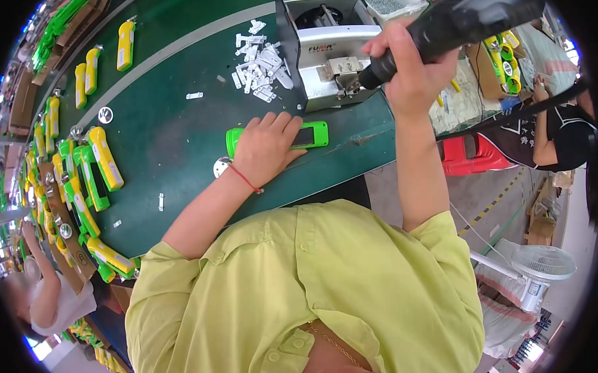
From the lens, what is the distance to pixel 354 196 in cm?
50.0

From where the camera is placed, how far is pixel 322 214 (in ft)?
0.953

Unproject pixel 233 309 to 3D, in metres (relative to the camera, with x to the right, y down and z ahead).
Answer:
(-0.065, 0.126, 0.169)

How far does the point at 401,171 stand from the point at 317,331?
22.3 centimetres

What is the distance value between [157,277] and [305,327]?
0.193 meters

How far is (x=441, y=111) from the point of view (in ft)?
1.166

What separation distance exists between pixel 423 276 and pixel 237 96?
0.400m

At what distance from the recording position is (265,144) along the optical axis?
26.7cm

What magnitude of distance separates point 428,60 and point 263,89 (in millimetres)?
284

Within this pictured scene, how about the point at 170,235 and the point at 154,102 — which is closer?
the point at 170,235

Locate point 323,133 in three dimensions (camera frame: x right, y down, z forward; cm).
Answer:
(4.0, -8.6, 31.6)

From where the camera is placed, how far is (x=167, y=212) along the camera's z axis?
1.133 feet

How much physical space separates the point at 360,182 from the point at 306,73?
14.11 inches

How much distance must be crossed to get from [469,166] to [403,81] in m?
1.107

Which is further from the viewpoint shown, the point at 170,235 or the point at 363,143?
the point at 363,143

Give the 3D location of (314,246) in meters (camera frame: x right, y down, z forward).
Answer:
(0.019, 0.072, 0.238)

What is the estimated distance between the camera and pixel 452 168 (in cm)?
95.9

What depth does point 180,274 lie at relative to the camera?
0.210 metres

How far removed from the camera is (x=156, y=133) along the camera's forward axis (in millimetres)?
324

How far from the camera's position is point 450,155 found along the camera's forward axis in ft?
3.172
